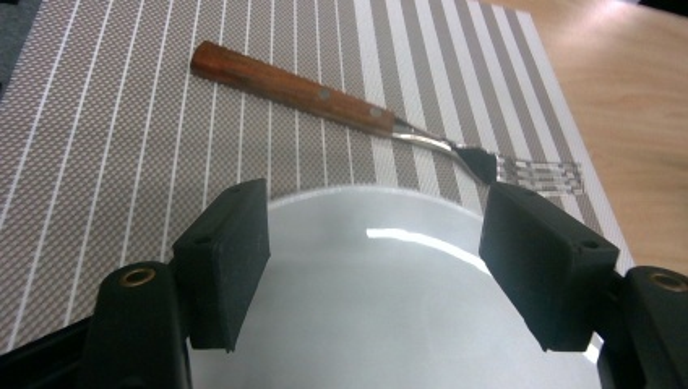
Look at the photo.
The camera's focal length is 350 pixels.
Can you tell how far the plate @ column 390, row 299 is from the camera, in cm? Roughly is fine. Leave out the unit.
14

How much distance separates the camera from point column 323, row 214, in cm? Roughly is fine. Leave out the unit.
14

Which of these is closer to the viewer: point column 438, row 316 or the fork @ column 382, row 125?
point column 438, row 316

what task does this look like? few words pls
Probably setting or clearing a table

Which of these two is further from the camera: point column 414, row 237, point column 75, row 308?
point column 414, row 237

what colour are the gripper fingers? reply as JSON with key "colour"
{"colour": "black"}

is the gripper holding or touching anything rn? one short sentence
The jaws are open and don't appear to be gripping anything.

